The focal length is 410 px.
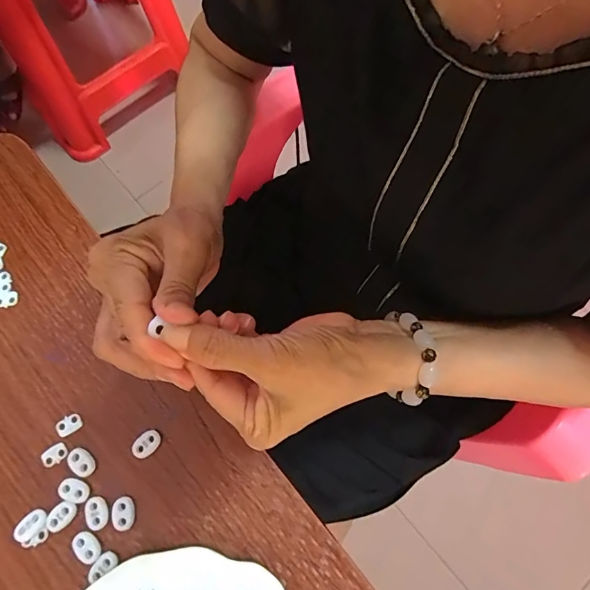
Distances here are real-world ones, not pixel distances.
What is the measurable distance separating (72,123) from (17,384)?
2.587 ft

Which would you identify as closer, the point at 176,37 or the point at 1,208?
the point at 1,208

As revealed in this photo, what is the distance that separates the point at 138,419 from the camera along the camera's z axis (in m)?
0.326

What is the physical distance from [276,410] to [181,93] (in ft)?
0.971

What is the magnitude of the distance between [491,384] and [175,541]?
9.87 inches

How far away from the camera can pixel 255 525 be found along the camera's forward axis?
0.309 meters

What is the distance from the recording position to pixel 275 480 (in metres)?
0.319

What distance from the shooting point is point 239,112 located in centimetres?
37.0

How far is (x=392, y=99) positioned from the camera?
369mm

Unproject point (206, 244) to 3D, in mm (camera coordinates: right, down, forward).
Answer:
(-55, -31, 254)

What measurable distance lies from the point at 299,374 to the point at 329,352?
19 mm

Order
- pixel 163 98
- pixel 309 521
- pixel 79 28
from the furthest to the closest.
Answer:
pixel 79 28, pixel 163 98, pixel 309 521

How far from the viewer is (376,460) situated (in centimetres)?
47.2

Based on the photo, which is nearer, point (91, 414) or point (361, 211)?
point (91, 414)

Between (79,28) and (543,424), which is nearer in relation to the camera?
(543,424)

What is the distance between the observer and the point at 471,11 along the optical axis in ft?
0.623

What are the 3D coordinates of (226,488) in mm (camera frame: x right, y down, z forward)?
(-53, 149, 316)

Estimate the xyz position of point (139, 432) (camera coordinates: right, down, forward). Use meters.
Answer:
(-0.122, 0.108, 0.323)

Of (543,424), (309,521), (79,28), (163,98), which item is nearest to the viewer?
(309,521)

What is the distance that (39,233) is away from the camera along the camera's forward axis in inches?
14.44

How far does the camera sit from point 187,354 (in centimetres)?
21.9

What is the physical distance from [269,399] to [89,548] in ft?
0.654

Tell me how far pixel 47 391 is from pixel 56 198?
17.4 centimetres
